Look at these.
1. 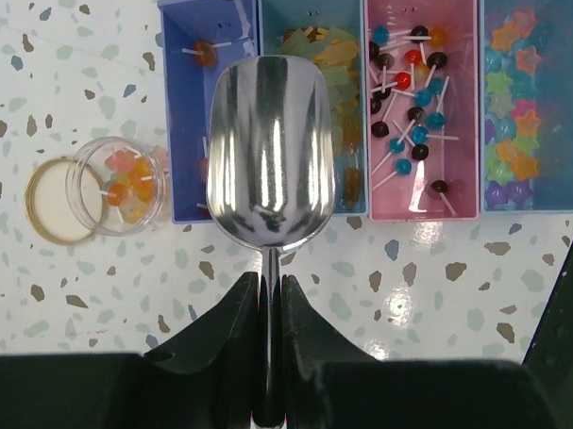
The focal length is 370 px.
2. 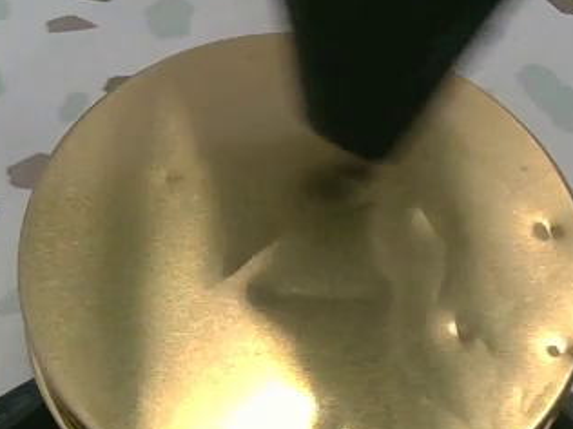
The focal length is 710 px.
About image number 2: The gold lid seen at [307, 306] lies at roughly four inches from the camera.
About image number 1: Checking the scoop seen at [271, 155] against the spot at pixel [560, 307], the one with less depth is the scoop seen at [271, 155].
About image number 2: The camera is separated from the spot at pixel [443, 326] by four inches.
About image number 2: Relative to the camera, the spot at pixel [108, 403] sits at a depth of three inches.
